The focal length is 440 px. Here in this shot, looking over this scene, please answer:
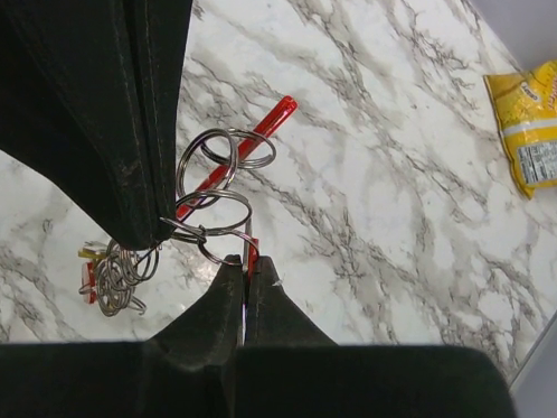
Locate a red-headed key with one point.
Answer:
[244, 146]

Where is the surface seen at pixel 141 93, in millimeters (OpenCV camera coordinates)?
(-27, -23, 86)

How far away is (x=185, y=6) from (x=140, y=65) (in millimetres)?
15

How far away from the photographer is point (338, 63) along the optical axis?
515mm

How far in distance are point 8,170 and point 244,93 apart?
0.790 feet

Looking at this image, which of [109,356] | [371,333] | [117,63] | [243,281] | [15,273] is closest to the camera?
[109,356]

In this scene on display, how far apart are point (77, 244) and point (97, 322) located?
0.073 m

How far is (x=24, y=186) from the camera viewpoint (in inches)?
15.38

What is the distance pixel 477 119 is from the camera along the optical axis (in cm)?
57.2

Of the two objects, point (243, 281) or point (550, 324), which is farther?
point (550, 324)

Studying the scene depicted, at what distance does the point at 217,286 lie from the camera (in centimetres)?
11.3

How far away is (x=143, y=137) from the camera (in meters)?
0.093

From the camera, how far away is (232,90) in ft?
1.534

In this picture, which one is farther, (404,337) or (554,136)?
(554,136)

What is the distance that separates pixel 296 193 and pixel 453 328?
24.8 cm

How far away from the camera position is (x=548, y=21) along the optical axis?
0.552m

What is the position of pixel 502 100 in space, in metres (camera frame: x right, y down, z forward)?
(0.290, -0.141, 0.570)

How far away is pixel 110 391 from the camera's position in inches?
1.25
